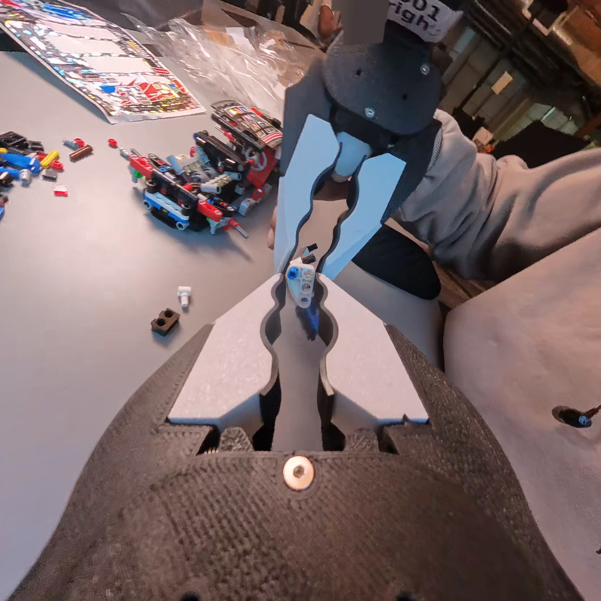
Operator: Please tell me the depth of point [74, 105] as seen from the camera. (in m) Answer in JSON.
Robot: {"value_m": 0.255}
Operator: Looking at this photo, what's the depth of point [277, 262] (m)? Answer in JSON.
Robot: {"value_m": 0.161}
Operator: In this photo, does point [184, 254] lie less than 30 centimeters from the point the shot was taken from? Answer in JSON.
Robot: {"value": true}
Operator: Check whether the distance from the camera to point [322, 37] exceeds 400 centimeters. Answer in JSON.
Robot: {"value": false}
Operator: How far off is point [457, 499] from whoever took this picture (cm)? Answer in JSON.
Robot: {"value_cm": 4.7}
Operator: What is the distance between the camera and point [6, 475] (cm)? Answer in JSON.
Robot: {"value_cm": 10.6}
